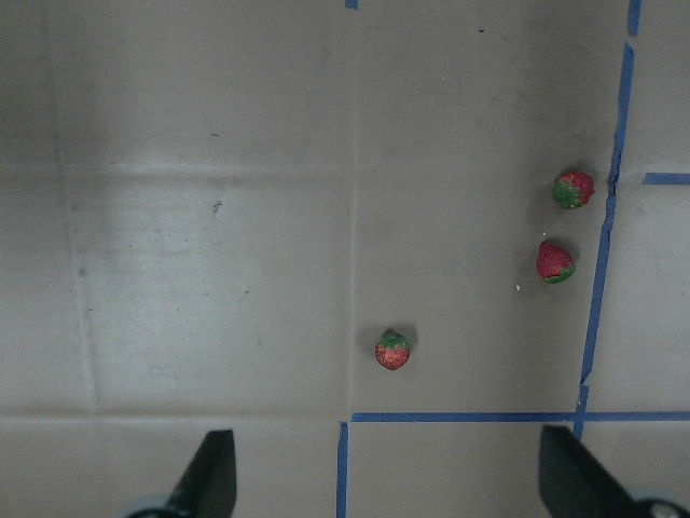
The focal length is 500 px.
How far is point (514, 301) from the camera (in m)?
0.474
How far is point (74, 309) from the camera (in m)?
0.460
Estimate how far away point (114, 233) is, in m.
0.445
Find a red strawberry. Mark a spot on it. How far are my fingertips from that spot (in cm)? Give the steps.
Where the fingertips would meet: pixel (385, 443), depth ~ 16.0 cm
Red strawberry: pixel (554, 261), depth ~ 43.8 cm
Ahead = object depth - fingertip depth = 43.8 - 16.0 = 27.8 cm
Right of the fingertips ~ 16.8 cm
Down from the fingertips ~ -5.5 cm
Straight-line distance = sqrt(ahead**2 + right**2 + down**2) = sqrt(27.8**2 + 16.8**2 + (-5.5)**2) = 32.9 cm
